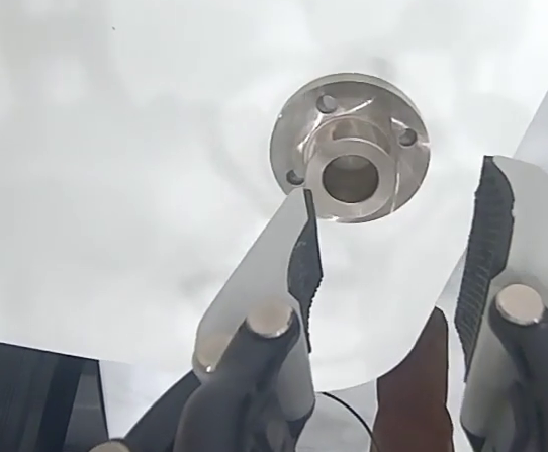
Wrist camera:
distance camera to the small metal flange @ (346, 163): 15.4 centimeters.
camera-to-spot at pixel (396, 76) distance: 15.8 centimeters.
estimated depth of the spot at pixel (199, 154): 18.7 centimeters.
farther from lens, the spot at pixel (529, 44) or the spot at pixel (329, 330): The spot at pixel (329, 330).
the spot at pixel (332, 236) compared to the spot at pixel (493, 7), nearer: The spot at pixel (493, 7).
